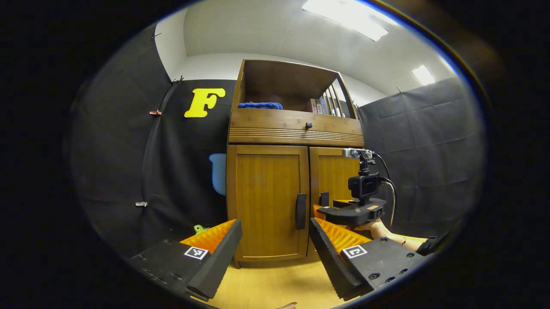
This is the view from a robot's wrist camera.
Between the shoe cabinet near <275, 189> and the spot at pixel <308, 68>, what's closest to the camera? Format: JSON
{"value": "shoe cabinet near <275, 189>"}

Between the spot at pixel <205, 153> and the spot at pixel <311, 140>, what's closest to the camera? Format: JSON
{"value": "spot at pixel <311, 140>"}

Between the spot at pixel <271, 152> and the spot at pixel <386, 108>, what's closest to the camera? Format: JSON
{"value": "spot at pixel <271, 152>"}

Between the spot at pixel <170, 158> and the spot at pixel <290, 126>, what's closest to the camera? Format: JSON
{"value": "spot at pixel <290, 126>"}

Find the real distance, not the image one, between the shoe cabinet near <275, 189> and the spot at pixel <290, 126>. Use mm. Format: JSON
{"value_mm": 258}

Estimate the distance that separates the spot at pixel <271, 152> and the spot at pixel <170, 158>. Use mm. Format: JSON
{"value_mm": 726}

